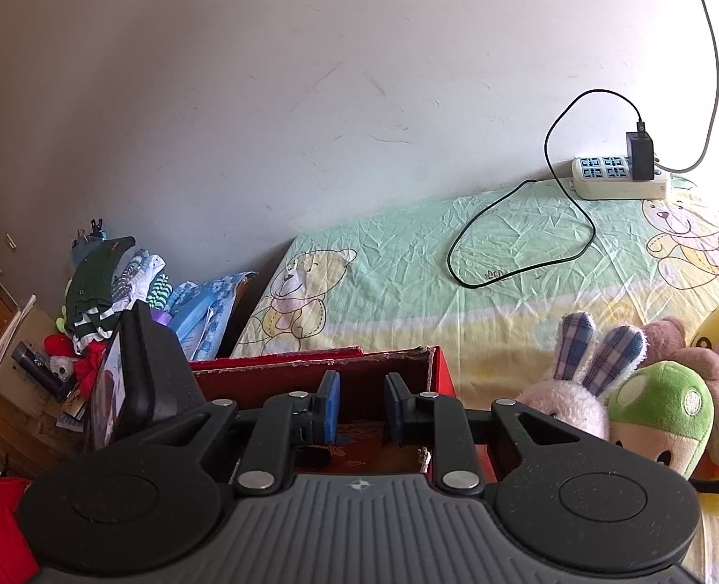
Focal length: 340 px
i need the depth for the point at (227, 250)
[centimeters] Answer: Approximately 70.1 cm
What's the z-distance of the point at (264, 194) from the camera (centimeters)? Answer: Approximately 59.6 cm
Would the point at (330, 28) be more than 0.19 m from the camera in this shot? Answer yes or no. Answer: Yes
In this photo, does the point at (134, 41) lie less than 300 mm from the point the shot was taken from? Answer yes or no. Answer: No
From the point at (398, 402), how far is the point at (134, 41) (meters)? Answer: Approximately 0.693 m
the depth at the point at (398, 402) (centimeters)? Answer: Approximately 9.7 cm
